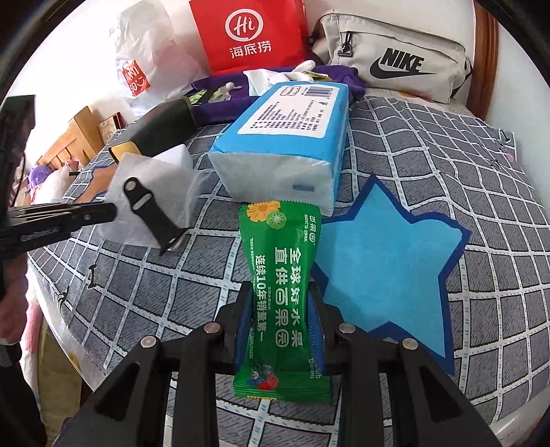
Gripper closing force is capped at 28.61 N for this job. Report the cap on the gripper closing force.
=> The gripper closing force is capped at 28.61 N.
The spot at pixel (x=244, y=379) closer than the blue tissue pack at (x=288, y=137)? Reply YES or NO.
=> YES
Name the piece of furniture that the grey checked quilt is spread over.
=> A bed
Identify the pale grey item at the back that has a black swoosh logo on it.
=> A Nike bag
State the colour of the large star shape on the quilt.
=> Blue with a dark navy border
